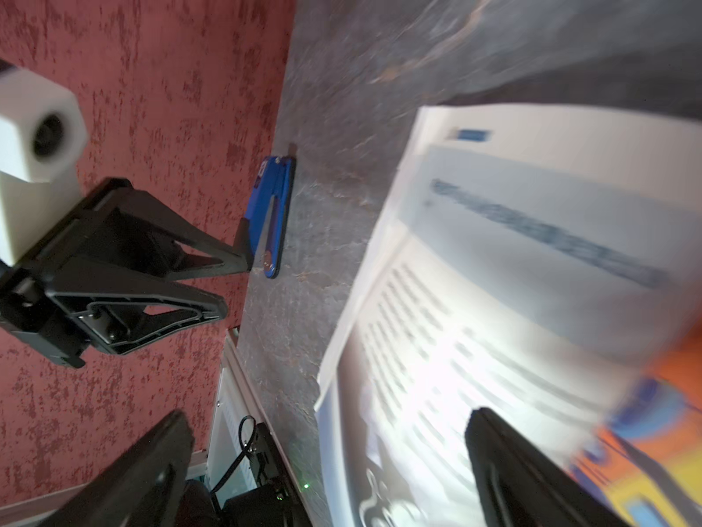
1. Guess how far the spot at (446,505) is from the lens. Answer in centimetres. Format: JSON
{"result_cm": 16.4}
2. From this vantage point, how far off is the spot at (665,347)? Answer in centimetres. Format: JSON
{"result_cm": 12.7}
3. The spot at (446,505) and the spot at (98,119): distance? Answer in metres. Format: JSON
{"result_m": 0.531}
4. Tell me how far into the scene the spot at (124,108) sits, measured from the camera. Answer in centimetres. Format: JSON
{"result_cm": 37.6}
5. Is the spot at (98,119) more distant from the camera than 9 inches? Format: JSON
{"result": true}
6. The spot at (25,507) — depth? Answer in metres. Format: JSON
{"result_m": 0.454}
